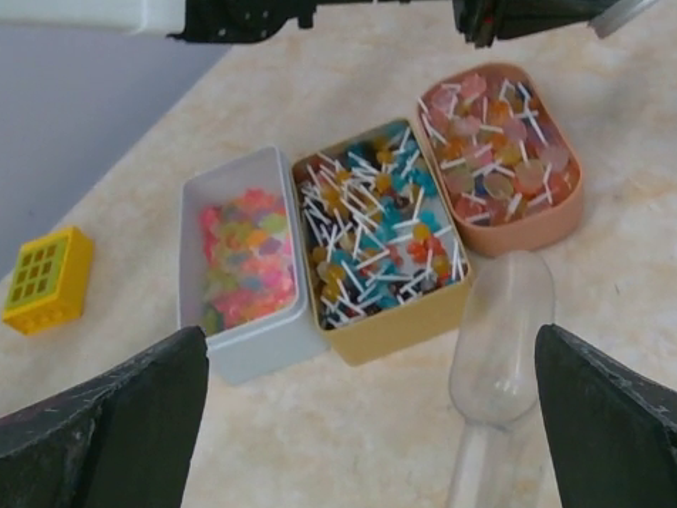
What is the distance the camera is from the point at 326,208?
53.3 centimetres

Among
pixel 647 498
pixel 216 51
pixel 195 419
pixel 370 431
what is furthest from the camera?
pixel 216 51

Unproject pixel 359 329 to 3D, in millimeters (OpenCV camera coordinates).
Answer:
(15, 52, 427)

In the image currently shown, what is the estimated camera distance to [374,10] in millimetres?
751

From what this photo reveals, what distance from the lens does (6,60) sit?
27.03 inches

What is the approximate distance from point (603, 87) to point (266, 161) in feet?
1.021

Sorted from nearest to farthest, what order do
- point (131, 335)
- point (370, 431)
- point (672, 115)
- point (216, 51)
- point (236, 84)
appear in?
point (370, 431), point (672, 115), point (131, 335), point (236, 84), point (216, 51)

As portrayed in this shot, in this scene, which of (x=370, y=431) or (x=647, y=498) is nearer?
(x=647, y=498)

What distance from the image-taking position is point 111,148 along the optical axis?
80.4 centimetres

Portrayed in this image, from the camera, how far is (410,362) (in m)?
0.444

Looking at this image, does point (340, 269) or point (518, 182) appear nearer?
point (518, 182)

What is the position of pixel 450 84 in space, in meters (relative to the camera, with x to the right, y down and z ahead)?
(0.101, -0.152, 0.548)

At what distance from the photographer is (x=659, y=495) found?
81mm

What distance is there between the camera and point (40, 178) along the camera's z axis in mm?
753

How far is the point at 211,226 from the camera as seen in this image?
58.0 cm

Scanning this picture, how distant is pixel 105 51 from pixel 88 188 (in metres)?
0.169

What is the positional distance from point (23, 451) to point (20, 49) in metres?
0.729

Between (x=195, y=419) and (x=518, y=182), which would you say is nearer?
(x=195, y=419)

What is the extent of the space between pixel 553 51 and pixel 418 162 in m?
0.195

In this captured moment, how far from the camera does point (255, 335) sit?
0.445 m

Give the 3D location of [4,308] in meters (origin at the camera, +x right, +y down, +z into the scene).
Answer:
(-0.315, 0.051, 0.608)

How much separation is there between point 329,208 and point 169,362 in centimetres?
41.4

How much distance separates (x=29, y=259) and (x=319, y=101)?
0.339 metres
